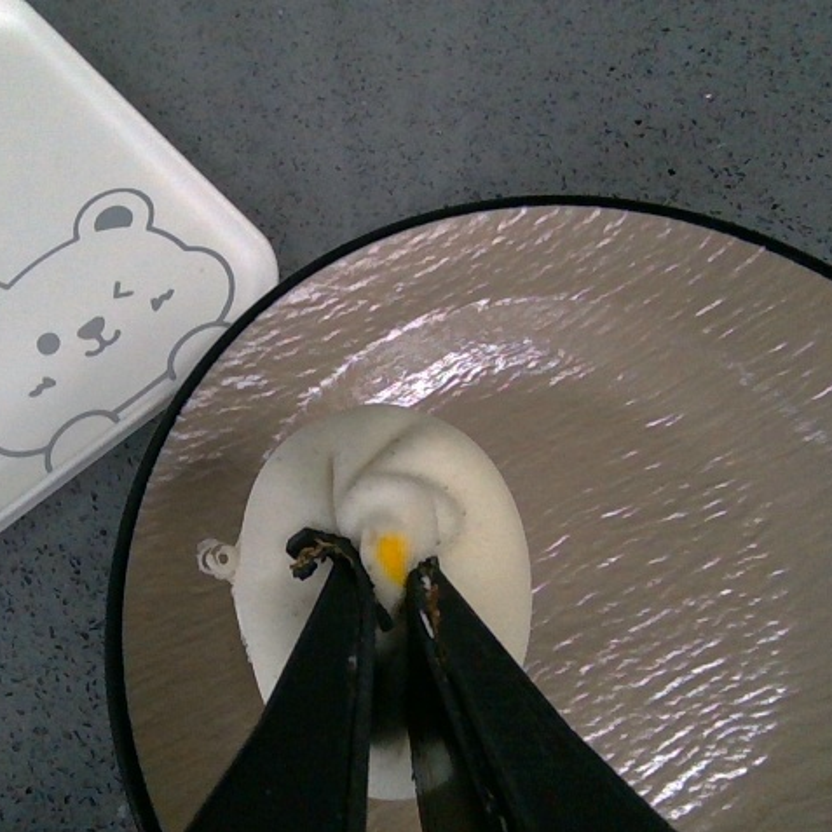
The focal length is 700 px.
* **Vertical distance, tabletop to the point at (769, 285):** 5 centimeters
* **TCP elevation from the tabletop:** 11 centimeters
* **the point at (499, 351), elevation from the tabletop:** 3 centimeters
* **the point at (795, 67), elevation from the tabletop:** 0 centimeters
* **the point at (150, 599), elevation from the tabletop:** 5 centimeters
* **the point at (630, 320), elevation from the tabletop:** 4 centimeters
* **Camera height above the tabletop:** 21 centimeters
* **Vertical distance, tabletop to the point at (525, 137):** 0 centimeters
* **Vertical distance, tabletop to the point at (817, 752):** 3 centimeters
